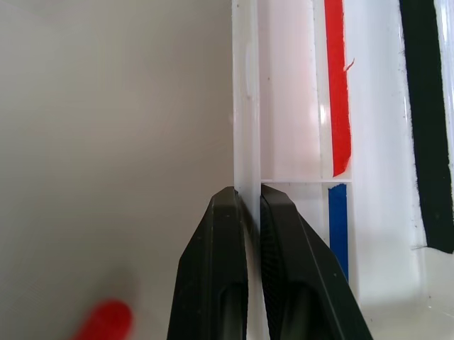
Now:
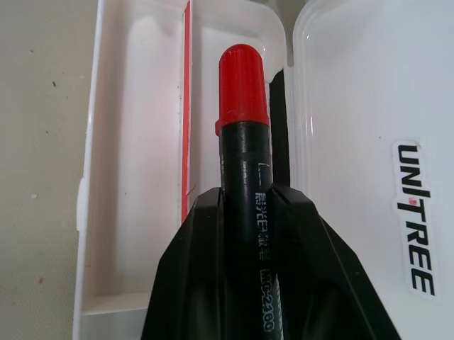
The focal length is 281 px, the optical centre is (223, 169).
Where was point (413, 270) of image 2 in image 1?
out of view
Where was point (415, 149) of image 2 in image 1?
out of view
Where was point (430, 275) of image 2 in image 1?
out of view
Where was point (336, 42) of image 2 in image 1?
out of view
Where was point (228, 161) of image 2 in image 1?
moved
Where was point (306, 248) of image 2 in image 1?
on the gripper
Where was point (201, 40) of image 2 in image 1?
out of view
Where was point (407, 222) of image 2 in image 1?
out of view
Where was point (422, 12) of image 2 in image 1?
out of view
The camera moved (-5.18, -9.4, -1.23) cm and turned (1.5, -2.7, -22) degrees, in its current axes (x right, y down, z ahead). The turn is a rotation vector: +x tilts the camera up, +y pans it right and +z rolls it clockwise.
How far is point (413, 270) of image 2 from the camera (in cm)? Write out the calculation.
In image 1: out of view, so can't triangulate
Depth by eye ≈ 10.3 cm
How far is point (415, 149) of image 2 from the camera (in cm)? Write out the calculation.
In image 1: out of view, so can't triangulate
Depth by eye ≈ 10.7 cm
